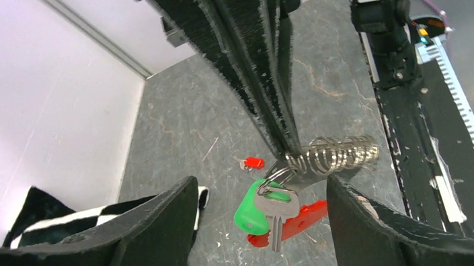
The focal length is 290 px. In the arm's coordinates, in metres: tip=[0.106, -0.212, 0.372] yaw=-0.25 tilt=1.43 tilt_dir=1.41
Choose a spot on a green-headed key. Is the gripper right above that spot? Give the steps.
Green-headed key: at (261, 212)
Spot straight below the gripper: (262, 183)
Error right in the image: about -0.009 m
Error up in the image: about -0.010 m
Image right, in the arm's axes = (cos(yaw), sin(yaw)) = (cos(-0.25), sin(-0.25)) = (0.969, -0.247)
Image up, in the arm's axes = (-sin(yaw), cos(yaw)) = (0.247, 0.969)
Move = error right * image right + error up * image up = -0.009 * (0.969, -0.247) + (-0.010) * (0.247, 0.969) = (-0.011, -0.007) m
Goal = tip + move = (0.106, -0.212) + (-0.011, -0.007) = (0.095, -0.219) m
Length of the move = sqrt((-0.011)^2 + (-0.007)^2) = 0.013 m
Lined up (within 0.02 m)? 0.013 < 0.02, so yes
